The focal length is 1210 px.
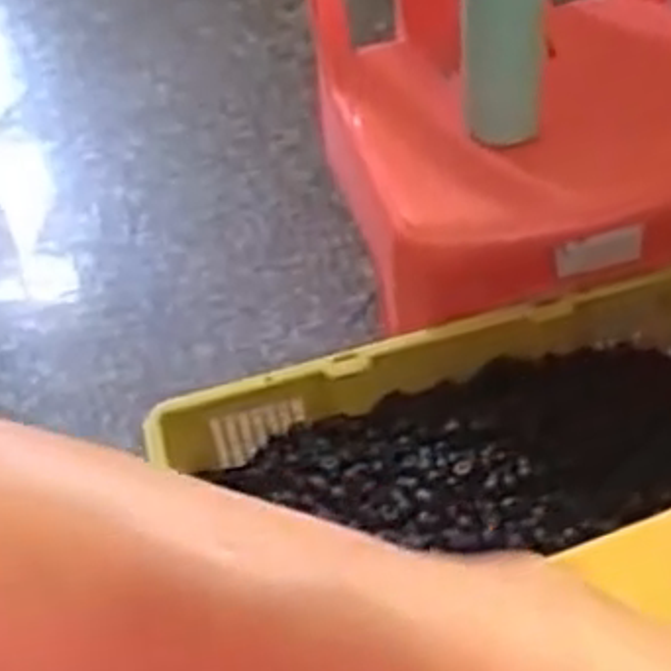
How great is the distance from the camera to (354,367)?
91.8 cm

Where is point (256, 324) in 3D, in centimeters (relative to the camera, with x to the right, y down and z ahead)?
(-8.6, -1.2, 133.1)

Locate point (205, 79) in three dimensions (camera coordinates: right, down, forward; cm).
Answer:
(-17.0, -33.4, 157.4)

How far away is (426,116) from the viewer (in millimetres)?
1011

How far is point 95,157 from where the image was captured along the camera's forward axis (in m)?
1.525

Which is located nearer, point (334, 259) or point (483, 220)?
point (483, 220)

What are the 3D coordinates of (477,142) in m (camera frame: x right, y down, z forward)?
(0.118, -0.160, 0.989)

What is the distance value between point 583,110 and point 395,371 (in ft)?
0.916

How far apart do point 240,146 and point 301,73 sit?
13.1 centimetres

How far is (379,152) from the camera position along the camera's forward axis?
100.7cm

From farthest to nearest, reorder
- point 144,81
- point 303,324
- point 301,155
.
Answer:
point 144,81 → point 301,155 → point 303,324

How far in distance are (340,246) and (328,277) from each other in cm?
7.6

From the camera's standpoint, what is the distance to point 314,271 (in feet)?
4.269

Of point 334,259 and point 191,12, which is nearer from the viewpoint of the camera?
point 334,259

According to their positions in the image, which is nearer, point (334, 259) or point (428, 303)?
point (428, 303)

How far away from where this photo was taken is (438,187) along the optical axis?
97.3 cm

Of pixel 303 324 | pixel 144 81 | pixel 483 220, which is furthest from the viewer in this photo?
pixel 144 81

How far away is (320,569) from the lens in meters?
0.277

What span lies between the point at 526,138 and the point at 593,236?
12.0cm

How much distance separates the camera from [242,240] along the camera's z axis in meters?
1.387

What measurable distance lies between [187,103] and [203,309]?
1.148 feet

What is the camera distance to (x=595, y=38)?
1.062 m

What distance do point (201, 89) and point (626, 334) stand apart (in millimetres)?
802
